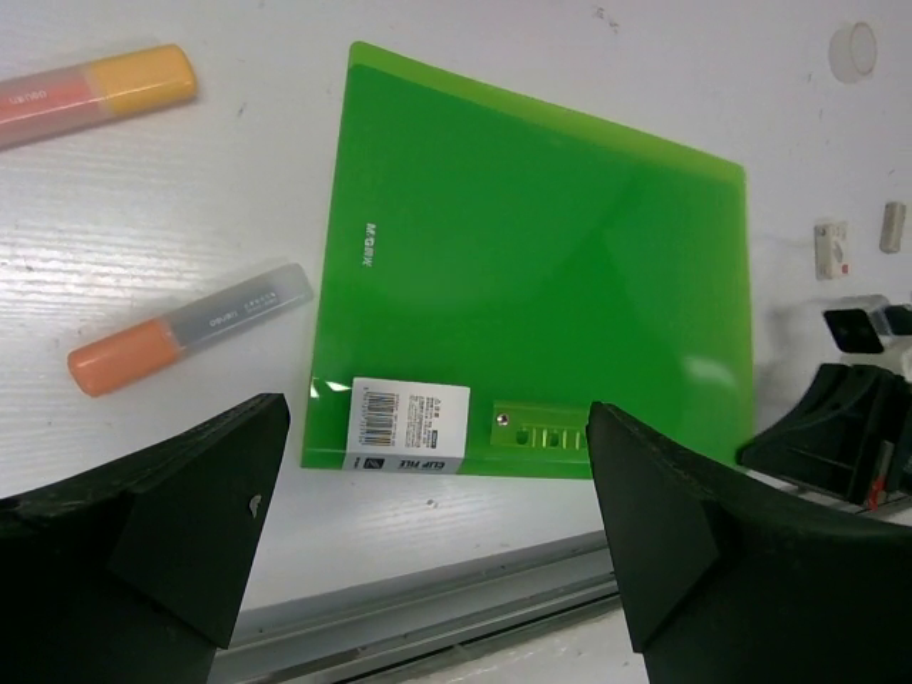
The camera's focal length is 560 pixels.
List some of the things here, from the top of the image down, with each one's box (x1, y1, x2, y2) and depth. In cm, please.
green plastic folder: [302, 43, 752, 477], 38.8 cm
red tube with yellow cap: [0, 44, 197, 148], 24.3 cm
white eraser: [879, 202, 906, 254], 61.6 cm
white eraser: [814, 222, 849, 281], 55.4 cm
orange and gray tube: [68, 264, 314, 396], 25.5 cm

